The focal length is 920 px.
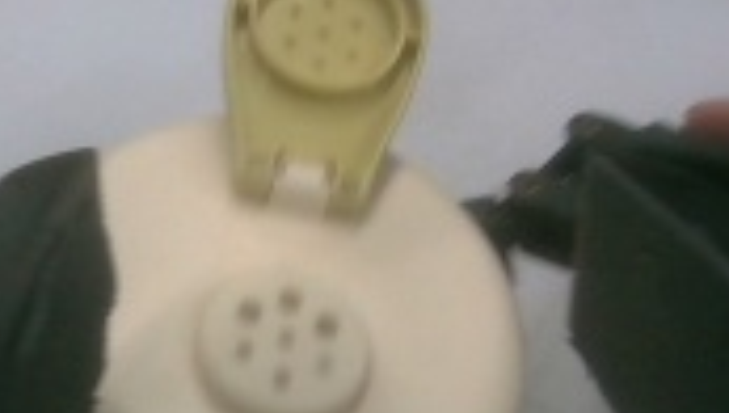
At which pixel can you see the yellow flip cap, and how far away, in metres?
[326, 69], 0.158 metres

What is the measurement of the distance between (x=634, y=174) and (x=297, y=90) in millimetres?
73

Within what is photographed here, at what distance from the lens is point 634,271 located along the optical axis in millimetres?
94

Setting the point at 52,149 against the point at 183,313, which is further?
the point at 52,149

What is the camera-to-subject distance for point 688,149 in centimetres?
20.1

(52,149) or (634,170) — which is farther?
(52,149)

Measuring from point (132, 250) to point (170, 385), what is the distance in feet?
0.080

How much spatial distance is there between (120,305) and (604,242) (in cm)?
7.1

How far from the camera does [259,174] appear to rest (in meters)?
0.152

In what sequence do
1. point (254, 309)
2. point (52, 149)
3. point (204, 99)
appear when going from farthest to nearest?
point (204, 99)
point (52, 149)
point (254, 309)

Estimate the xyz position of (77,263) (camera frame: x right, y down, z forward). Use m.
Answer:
(-0.028, 0.006, 0.088)

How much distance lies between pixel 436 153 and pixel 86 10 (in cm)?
14.9

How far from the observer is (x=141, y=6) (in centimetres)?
36.5

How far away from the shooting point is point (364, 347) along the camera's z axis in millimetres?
133

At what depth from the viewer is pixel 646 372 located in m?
0.091

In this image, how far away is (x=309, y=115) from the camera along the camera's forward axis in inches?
6.20

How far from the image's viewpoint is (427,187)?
0.540 ft

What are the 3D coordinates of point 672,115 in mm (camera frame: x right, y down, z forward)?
(129, -39, 405)
